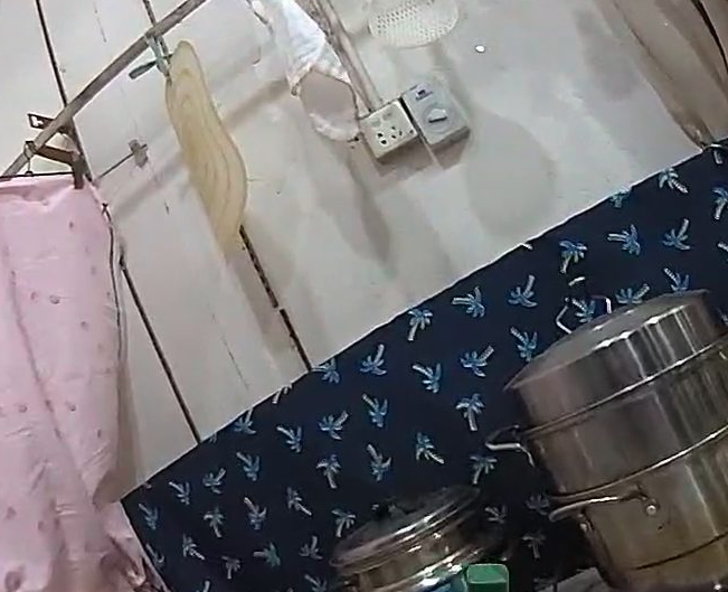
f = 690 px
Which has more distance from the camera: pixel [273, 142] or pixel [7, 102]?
Pixel [7, 102] sits farther back.
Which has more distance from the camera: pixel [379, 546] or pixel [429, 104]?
Pixel [429, 104] sits farther back.
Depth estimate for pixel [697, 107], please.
Looks like 1.07 m.
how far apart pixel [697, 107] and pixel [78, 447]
roughly 1.26 m
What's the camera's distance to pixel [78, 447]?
Maybe 1.21 m.
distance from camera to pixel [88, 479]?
Estimated at 1.20 m.
